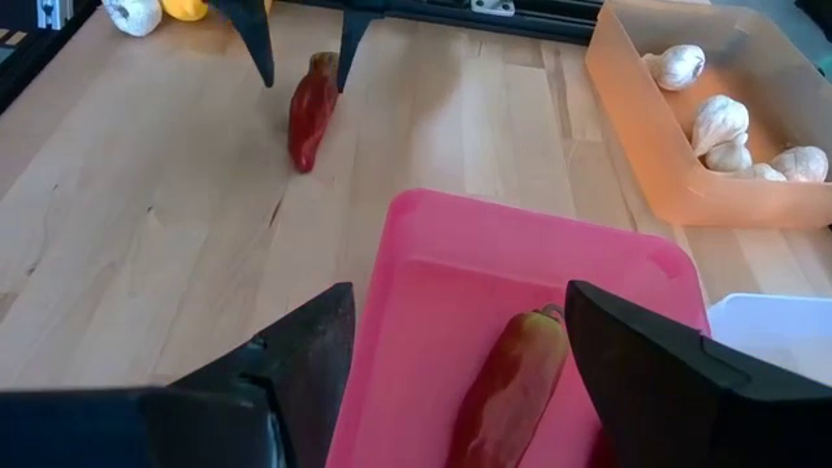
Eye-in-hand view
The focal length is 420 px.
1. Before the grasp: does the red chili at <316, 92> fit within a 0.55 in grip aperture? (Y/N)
N
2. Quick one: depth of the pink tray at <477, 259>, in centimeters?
about 29.4 cm
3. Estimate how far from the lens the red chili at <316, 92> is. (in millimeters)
about 339 mm
